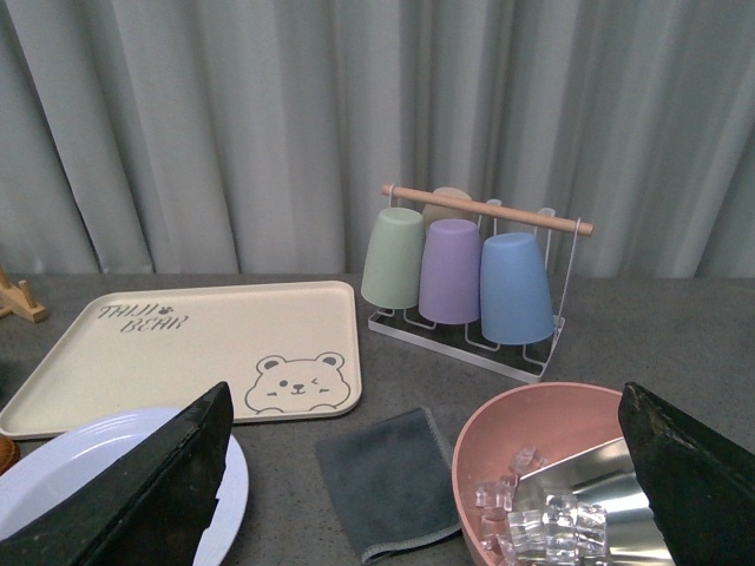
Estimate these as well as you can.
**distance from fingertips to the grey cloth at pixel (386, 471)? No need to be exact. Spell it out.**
Thirty-six centimetres.

